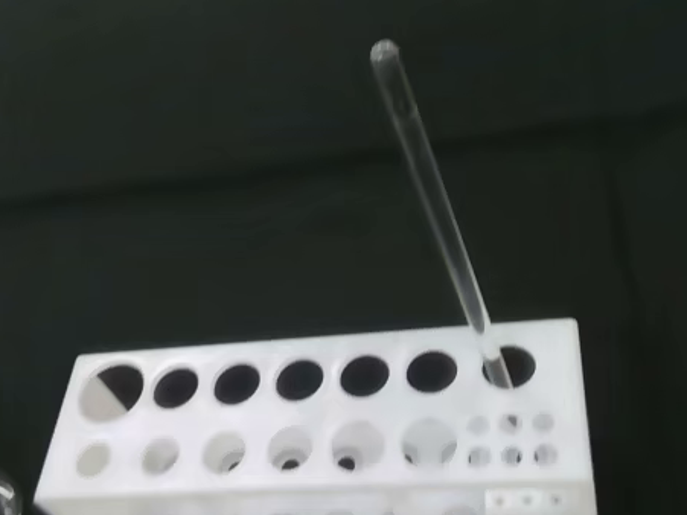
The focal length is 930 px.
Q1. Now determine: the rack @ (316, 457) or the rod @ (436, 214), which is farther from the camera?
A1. the rack

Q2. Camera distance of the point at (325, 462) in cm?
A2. 36.9 cm

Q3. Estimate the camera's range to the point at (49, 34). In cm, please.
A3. 77.5 cm

